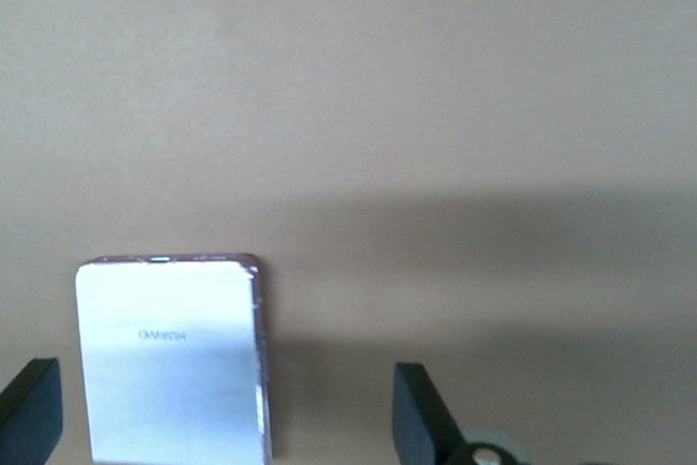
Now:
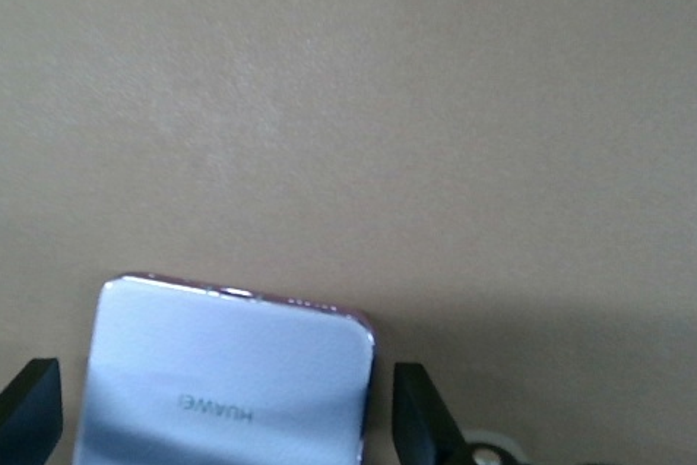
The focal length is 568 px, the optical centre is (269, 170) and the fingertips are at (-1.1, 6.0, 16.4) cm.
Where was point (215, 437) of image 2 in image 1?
[167, 369]
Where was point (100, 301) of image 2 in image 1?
[75, 283]
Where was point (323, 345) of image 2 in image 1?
[219, 284]
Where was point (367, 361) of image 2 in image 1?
[249, 289]
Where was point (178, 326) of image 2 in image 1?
[128, 289]
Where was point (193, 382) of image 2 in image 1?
[144, 322]
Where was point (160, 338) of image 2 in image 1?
[117, 299]
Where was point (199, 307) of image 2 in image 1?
[138, 274]
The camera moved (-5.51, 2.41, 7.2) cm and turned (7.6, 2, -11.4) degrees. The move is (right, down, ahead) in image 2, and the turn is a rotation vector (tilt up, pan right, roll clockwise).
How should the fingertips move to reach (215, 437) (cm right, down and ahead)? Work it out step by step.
Match in image 1: (167, 369)
Lens distortion: small
With the camera's turn undone = (167, 369) rotated by (-7.6, -2, 11.4) degrees = (93, 431)
Parallax in x = 93 - 215 = -122 px
Pixels from centre = 93 - 269 = -176 px
Depth = (focal length · move right - pixels from centre · move ahead) / parallax = (568 · (-5.51) - (-176) · 7.2) / (-122) = (-3129.68 - (-1267.2)) / (-122) = -1862.48 / (-122) = 15.3 cm
Right of the camera = (x - centre x) · depth / focal length = (215 - 269) · 15.3 / 568 = -1.5 cm
Down from the camera = (y - centre y) · depth / focal length = (437 - 170) · 15.3 / 568 = 7.2 cm
From the fingertips = (right, down, depth) - fingertips = (-1.5, 7.2, 15.3) - (-1.1, 6.0, 16.4) = (-0.4, 1.2, -1.1) cm
If I closed now, would that point be between the fingertips? maybe
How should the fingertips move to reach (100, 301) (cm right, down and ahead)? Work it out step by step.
Match in image 1: (75, 283)
Lens distortion: small
With the camera's turn undone = (75, 283) rotated by (-7.6, -2, 11.4) degrees = (19, 320)
Parallax in x = 19 - 100 = -81 px
Pixels from centre = 19 - 269 = -250 px
Depth = (focal length · move right - pixels from centre · move ahead) / parallax = (568 · (-5.51) - (-250) · 7.2) / (-81) = (-3129.68 - (-1800)) / (-81) = -1329.68 / (-81) = 16.4 cm
Right of the camera = (x - centre x) · depth / focal length = (100 - 269) · 16.4 / 568 = -4.9 cm
Down from the camera = (y - centre y) · depth / focal length = (301 - 170) · 16.4 / 568 = 3.8 cm
From the fingertips = (right, down, depth) - fingertips = (-4.9, 3.8, 16.4) - (-1.1, 6.0, 16.4) = (-3.8, -2.2, 0.0) cm
If I closed now, would that point be between the fingertips? no
